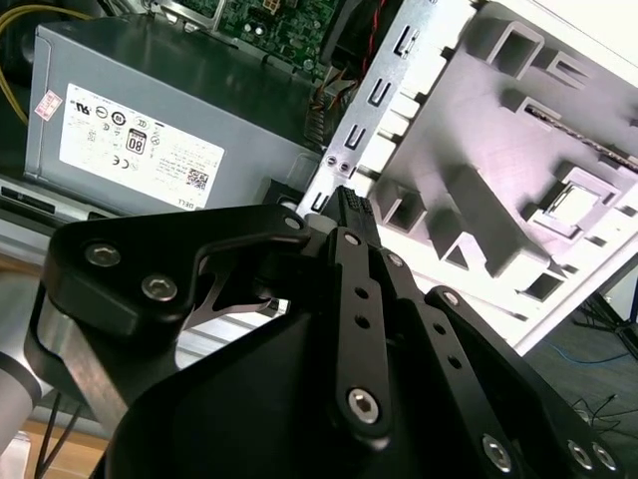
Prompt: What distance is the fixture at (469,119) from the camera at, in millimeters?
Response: Roughly 339mm

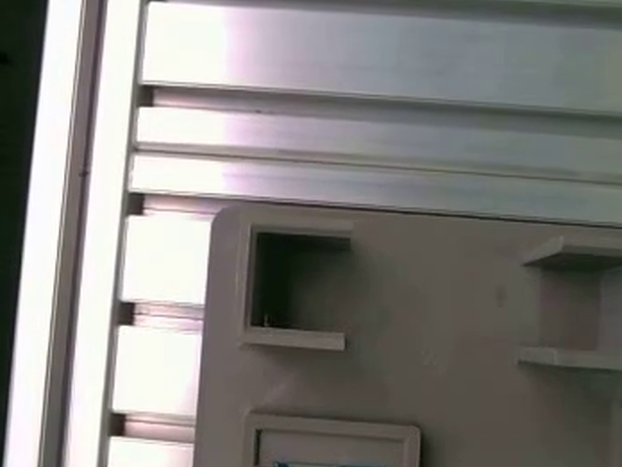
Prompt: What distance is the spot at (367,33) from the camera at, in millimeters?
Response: Roughly 264mm

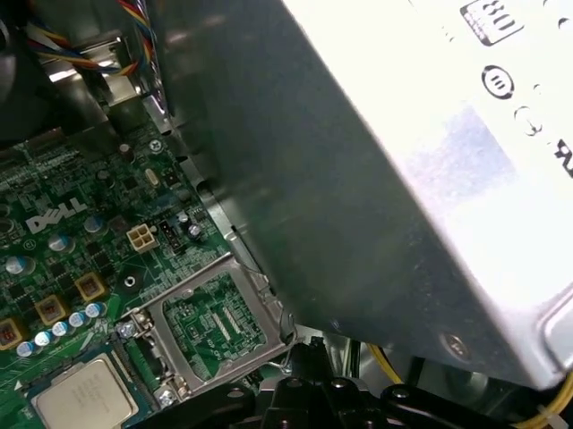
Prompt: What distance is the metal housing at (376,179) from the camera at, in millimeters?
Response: Roughly 58mm

